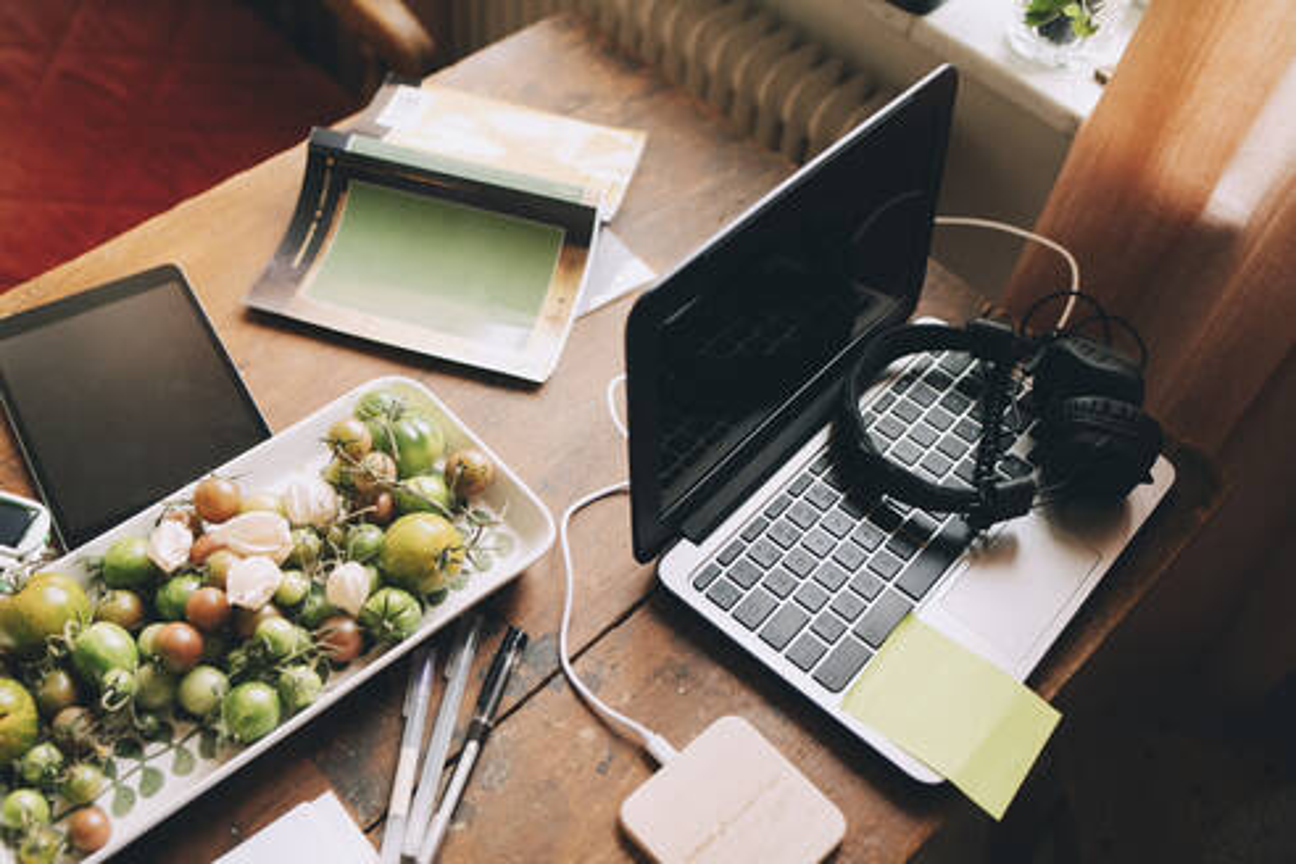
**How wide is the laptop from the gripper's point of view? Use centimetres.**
~31.9 centimetres

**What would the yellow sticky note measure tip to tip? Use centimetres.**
~9.4 centimetres

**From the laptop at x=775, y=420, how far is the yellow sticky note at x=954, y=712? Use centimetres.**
~18.3 centimetres

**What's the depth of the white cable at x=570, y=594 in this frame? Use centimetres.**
~77.3 centimetres

